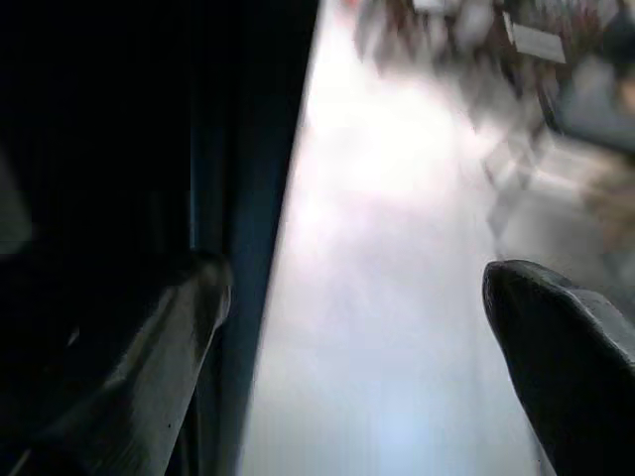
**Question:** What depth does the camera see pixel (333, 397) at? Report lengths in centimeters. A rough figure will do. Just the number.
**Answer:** 82

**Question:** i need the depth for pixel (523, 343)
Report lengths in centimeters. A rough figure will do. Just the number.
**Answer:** 8

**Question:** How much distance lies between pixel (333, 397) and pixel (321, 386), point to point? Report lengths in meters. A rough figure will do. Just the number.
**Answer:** 0.03

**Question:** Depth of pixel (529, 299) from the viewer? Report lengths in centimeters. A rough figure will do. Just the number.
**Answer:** 8

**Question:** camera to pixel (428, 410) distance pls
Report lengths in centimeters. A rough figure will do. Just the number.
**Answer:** 84

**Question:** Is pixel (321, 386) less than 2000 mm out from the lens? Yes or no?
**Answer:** Yes.

